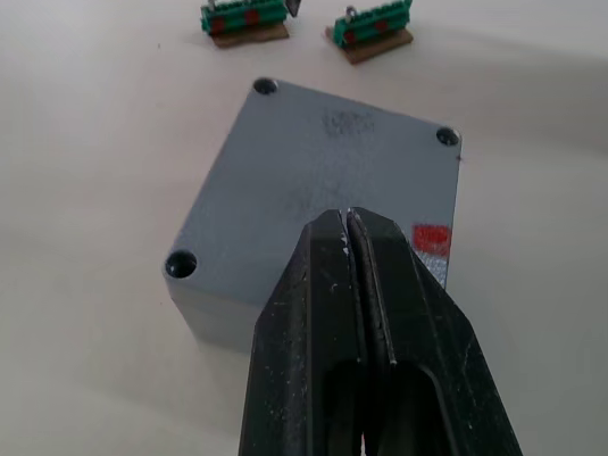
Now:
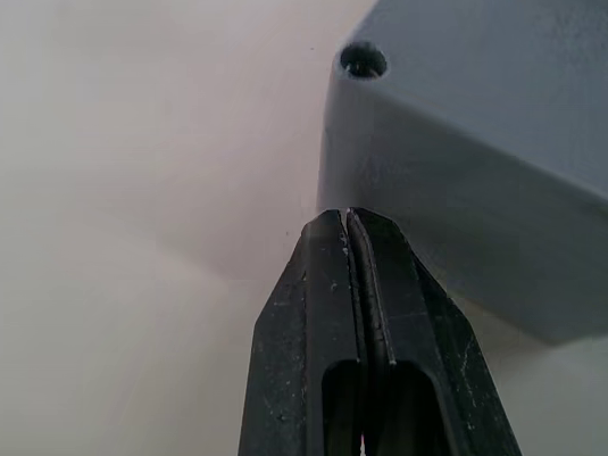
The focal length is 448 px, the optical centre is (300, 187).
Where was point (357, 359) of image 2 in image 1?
on the gripper
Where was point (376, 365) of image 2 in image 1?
on the gripper
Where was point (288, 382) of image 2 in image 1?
on the gripper
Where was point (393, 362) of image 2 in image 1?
on the gripper
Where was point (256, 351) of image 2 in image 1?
on the gripper
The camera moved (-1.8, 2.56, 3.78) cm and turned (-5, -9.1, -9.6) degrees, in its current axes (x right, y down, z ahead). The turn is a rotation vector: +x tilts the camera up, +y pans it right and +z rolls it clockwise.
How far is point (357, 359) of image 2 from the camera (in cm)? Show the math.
In image 1: it moves with the camera, so can't triangulate
Estimated depth ~ 5.7 cm
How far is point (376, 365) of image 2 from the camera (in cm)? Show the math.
In image 1: it moves with the camera, so can't triangulate
Estimated depth ~ 5.8 cm
